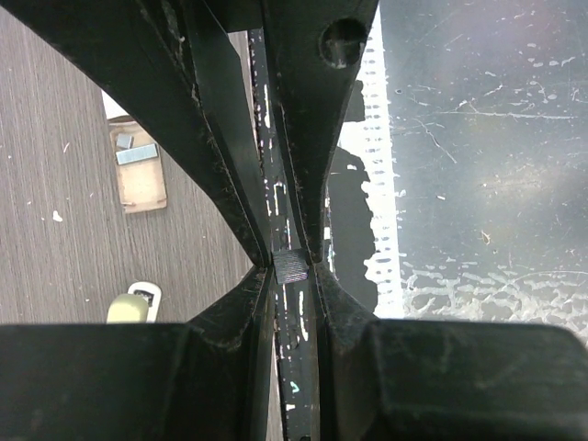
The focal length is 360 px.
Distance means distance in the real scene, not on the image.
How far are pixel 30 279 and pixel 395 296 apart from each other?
350 mm

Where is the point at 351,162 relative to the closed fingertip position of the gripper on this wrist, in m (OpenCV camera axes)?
(0.058, -0.076, 0.204)

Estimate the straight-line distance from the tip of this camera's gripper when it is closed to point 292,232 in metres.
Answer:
0.205

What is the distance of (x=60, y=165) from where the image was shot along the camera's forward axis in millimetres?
331

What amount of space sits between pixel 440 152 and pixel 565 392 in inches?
14.29

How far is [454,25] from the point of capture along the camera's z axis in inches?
14.10

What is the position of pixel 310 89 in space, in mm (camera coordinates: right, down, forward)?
(3, -26, 71)

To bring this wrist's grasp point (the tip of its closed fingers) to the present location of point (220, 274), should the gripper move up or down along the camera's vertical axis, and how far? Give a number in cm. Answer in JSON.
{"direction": "down", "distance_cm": 3.3}

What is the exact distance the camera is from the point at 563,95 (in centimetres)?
37.2

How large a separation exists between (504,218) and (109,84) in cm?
39.6

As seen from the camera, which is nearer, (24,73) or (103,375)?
(103,375)

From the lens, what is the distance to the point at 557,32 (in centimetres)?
36.8

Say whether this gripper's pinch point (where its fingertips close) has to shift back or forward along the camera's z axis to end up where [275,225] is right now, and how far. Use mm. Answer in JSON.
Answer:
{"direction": "forward", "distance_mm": 202}

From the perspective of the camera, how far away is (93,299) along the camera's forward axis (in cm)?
33.9

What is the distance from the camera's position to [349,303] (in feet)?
0.306

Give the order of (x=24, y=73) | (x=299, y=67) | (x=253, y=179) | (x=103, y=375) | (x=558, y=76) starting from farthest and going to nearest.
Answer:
(x=558, y=76), (x=24, y=73), (x=253, y=179), (x=299, y=67), (x=103, y=375)

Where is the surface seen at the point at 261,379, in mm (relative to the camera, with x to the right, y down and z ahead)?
(-8, 36, 83)

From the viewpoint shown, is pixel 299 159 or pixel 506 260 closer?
pixel 299 159

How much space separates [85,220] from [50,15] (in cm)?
32.5

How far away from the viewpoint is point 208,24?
8.4 cm

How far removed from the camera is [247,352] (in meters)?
0.060

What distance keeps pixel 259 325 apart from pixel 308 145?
4.2 centimetres

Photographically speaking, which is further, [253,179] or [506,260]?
[506,260]

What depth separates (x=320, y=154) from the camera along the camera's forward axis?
85 millimetres

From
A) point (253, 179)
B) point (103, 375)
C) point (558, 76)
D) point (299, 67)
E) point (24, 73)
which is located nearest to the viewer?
point (103, 375)

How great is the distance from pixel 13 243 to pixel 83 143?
11.2cm

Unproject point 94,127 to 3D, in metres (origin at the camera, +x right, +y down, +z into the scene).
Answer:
(-0.186, -0.088, 0.333)
